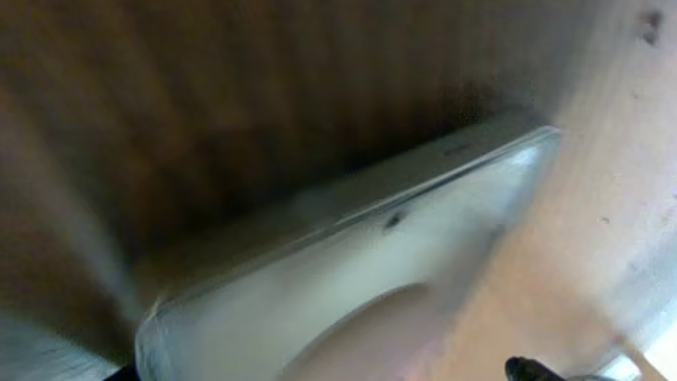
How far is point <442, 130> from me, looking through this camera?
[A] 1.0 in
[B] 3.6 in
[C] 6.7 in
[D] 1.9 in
B
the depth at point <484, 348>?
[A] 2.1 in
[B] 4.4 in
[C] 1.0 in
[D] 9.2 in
D
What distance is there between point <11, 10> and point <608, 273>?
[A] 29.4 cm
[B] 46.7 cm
A
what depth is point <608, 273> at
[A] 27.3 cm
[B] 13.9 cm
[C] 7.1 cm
A
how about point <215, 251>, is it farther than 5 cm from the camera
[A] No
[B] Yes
B
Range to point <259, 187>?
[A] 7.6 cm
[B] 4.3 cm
A
